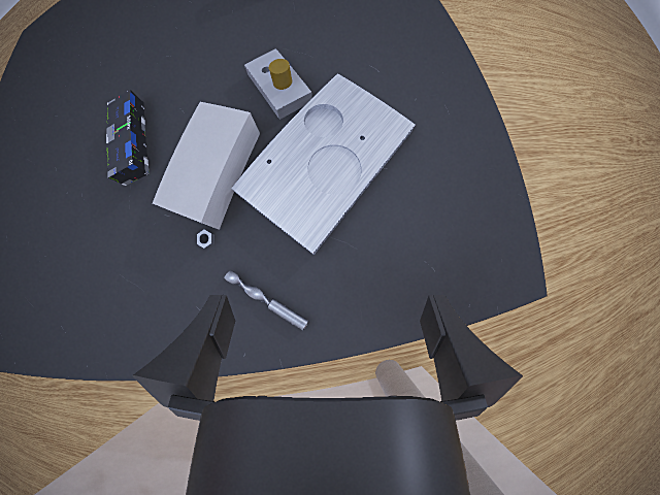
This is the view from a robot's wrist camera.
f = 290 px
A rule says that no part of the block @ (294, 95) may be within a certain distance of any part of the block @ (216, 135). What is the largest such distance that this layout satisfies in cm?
2.6
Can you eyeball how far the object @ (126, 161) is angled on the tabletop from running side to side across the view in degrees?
72
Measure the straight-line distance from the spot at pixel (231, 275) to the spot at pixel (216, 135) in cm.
13.1
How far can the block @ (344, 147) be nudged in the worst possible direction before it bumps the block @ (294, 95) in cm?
0.6
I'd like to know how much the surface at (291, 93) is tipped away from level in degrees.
2
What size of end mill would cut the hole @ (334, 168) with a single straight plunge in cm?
4.9
